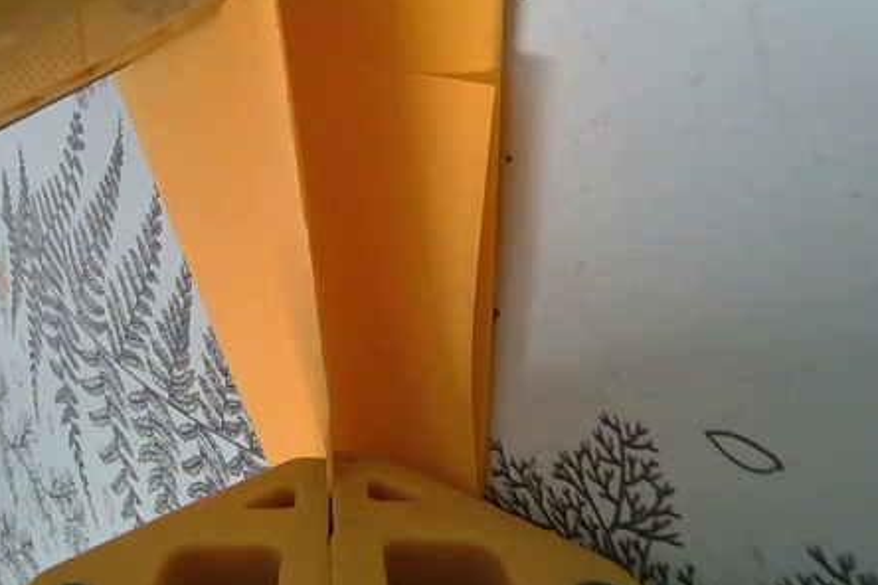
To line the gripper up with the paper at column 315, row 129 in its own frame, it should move 0.2 centimeters left and 4.2 centimeters up.
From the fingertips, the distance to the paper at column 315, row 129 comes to 4.4 centimeters.
